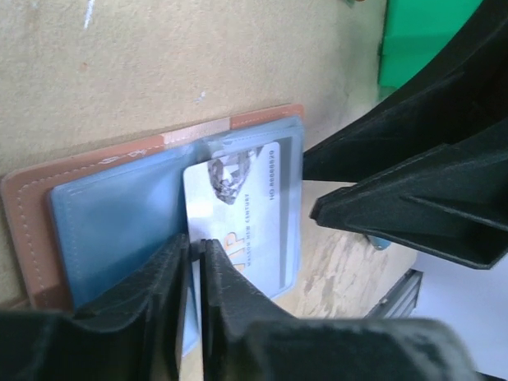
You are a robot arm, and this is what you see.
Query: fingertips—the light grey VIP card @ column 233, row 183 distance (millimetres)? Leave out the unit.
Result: 32
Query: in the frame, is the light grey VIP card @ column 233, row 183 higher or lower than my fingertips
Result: higher
